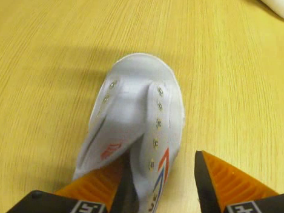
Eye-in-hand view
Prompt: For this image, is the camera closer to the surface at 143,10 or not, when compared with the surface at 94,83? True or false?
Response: false

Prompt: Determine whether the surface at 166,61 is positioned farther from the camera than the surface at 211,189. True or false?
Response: true

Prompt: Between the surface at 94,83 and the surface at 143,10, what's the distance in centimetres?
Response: My estimate is 16.5 centimetres.

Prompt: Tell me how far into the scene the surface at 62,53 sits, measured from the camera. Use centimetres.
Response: About 25.1 centimetres from the camera.

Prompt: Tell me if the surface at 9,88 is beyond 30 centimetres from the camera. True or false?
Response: false

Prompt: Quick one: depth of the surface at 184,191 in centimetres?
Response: The surface at 184,191 sits about 19.9 centimetres away.

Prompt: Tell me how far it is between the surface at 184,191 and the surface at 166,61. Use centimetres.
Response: ~18.8 centimetres

